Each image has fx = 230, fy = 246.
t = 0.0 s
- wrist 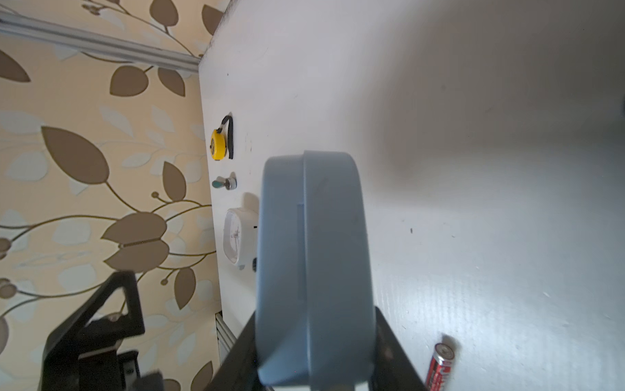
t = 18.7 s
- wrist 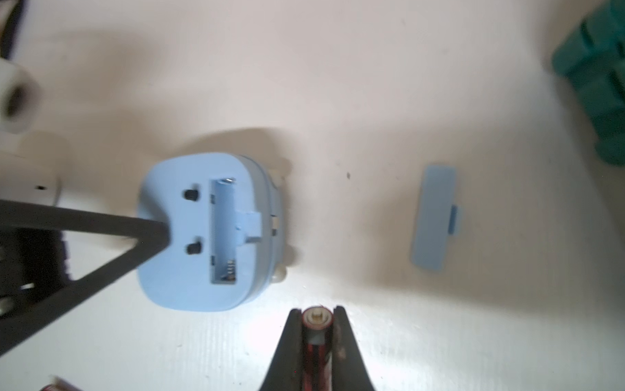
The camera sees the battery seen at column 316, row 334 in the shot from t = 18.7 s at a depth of 0.084m.
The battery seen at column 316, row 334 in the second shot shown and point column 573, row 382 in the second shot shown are 0.143m apart.
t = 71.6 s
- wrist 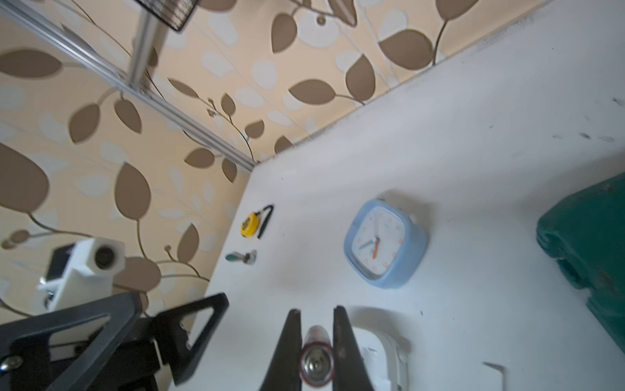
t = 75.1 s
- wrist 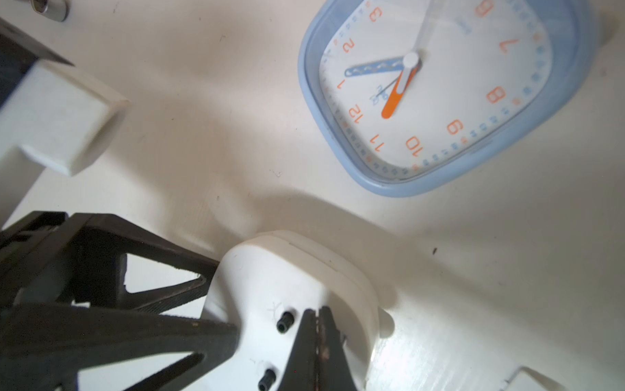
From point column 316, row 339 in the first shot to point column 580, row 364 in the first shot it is 0.154m.
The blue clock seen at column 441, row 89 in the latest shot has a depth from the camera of 0.093m.
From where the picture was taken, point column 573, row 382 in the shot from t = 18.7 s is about 0.119m away.
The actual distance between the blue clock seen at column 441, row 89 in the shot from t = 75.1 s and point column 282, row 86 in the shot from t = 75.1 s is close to 0.093m.
